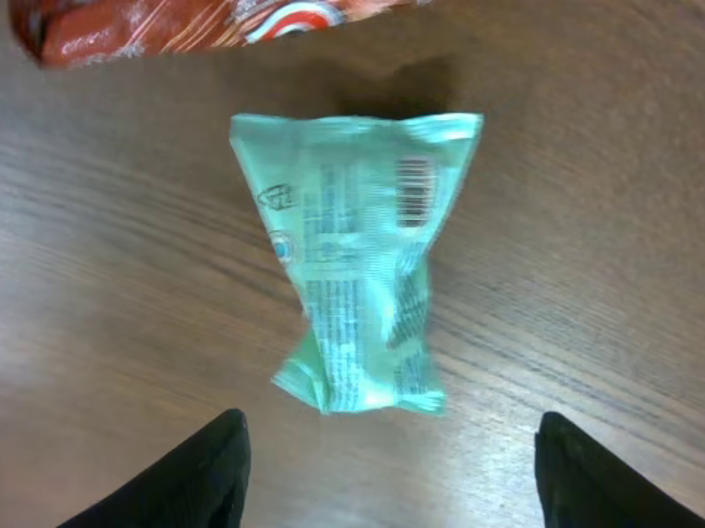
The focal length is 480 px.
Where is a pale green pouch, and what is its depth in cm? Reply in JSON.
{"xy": [353, 176], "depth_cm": 15.3}
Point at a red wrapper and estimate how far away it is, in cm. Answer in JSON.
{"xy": [75, 31], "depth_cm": 15.4}
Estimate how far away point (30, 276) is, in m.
0.212
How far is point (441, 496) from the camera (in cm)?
26.3
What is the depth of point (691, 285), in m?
0.215
